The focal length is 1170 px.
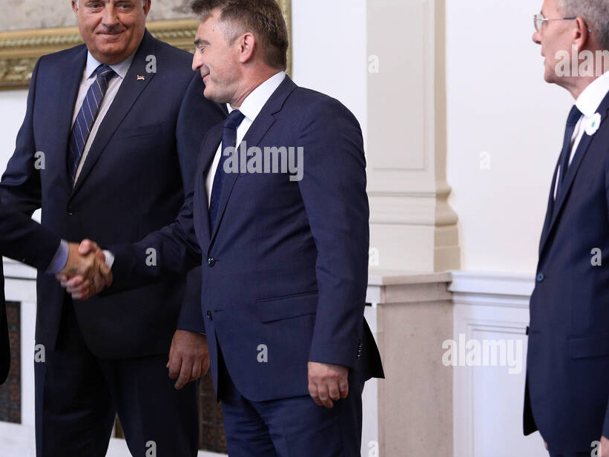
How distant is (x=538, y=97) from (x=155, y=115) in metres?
1.81

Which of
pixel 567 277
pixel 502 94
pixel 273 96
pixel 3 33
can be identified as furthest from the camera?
pixel 3 33

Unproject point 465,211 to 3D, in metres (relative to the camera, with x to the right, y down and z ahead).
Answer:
(0.69, -0.08, 5.06)

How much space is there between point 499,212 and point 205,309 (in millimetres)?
2015

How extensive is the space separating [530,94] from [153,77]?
1770mm

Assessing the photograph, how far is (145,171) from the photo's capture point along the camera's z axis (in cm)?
372

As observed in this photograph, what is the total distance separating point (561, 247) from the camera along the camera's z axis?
2712 mm

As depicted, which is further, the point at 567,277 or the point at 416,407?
the point at 416,407

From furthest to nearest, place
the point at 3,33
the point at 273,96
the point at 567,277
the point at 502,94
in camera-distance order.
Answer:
the point at 3,33 → the point at 502,94 → the point at 273,96 → the point at 567,277

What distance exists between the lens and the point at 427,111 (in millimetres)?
5053

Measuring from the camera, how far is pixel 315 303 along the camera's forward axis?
3107 millimetres

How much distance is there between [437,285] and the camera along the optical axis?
4.97 m

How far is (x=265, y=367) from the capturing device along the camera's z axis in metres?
3.13

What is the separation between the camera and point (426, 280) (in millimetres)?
4916

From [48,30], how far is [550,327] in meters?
4.33

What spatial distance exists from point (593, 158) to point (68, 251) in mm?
1701

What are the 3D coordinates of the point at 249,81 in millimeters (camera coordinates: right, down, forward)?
(-154, -410, 3252)

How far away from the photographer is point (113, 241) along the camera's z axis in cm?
374

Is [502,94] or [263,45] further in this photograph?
[502,94]

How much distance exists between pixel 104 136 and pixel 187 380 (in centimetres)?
83

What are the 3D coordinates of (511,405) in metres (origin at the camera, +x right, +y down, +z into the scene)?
(0.85, 0.73, 4.86)

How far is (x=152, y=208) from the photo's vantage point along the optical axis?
148 inches
